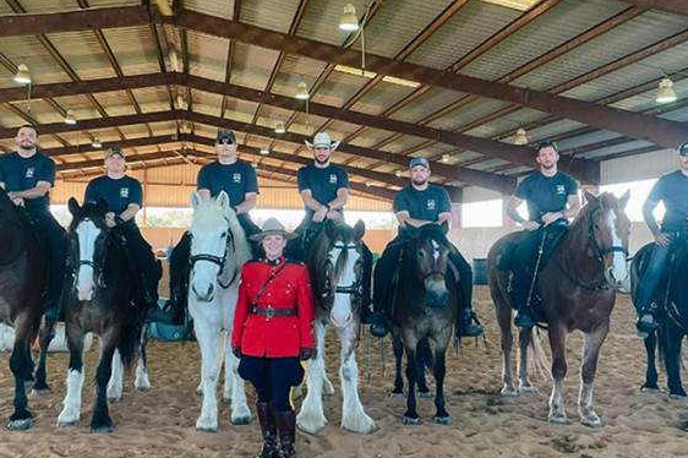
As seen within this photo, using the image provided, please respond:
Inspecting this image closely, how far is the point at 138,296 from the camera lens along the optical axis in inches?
191

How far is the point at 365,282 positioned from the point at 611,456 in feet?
7.65

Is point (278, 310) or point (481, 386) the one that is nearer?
point (278, 310)

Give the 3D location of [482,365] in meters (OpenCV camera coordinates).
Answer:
(1.88, 1.84, 6.79)

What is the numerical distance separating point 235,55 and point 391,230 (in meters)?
21.2

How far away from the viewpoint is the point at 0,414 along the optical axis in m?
4.68

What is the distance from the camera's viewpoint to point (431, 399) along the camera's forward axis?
17.1 feet

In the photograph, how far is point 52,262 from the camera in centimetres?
485

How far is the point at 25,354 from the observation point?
4.50 meters

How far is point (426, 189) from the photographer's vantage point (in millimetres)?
5054

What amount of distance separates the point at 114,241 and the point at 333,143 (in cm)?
224

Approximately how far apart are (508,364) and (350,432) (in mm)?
2136

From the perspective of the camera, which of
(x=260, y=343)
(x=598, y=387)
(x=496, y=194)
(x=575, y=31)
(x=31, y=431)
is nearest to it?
(x=260, y=343)

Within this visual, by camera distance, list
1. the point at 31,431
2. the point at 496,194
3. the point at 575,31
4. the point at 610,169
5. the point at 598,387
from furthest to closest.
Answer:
the point at 496,194 > the point at 610,169 > the point at 575,31 > the point at 598,387 > the point at 31,431

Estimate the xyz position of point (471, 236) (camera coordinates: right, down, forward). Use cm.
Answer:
(657, 42, 2603)

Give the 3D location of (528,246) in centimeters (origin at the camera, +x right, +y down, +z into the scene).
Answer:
(181, 18, 496)

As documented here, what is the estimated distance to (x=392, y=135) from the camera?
21.6 metres

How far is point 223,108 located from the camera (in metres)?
22.6

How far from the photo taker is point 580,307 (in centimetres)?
440

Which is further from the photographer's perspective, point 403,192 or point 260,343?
point 403,192

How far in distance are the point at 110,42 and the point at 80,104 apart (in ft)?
23.6

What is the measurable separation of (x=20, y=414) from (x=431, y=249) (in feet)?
12.0
